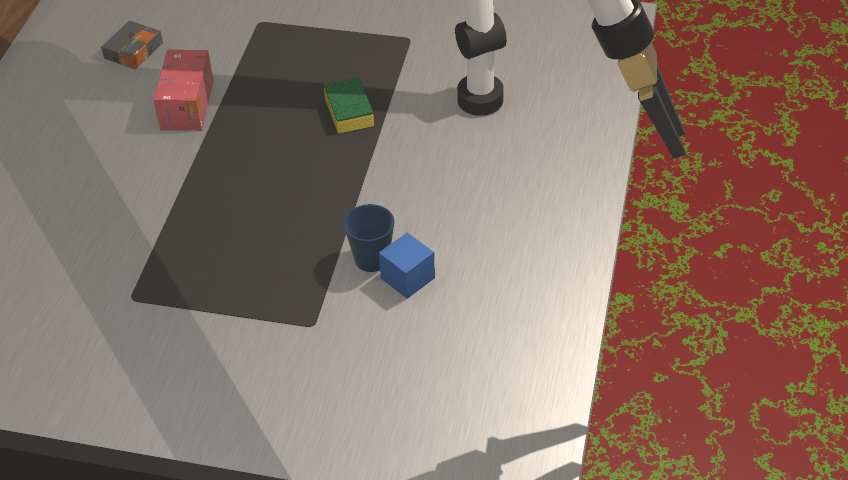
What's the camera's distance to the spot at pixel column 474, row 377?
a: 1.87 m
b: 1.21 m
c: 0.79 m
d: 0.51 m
a: 1.87 m
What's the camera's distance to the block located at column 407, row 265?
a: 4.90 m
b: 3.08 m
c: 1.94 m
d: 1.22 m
c: 1.94 m
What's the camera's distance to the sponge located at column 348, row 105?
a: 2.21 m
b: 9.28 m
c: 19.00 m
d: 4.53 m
a: 2.21 m
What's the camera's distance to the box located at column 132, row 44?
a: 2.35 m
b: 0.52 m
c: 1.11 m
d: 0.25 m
a: 2.35 m
